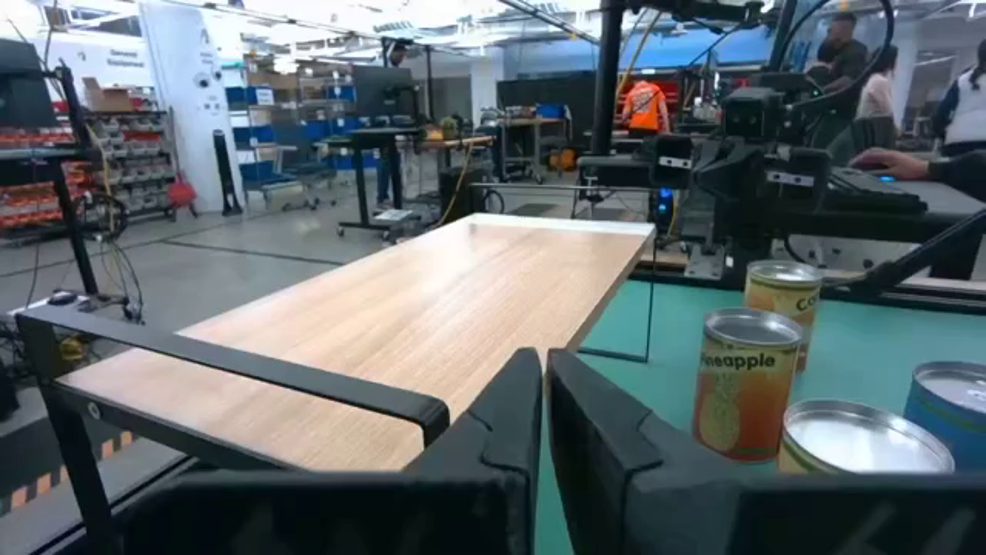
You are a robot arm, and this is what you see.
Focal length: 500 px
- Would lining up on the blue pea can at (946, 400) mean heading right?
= yes
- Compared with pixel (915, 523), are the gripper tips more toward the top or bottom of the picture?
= top
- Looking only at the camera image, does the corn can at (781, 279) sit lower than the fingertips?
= no
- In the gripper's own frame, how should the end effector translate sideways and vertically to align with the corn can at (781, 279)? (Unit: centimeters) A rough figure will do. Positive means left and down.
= -26, 10
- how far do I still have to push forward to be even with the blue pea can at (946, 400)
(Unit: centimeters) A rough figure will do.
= 13
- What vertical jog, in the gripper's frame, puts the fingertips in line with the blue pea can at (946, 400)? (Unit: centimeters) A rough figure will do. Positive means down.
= 10
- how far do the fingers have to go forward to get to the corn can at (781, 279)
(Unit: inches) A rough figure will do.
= 13
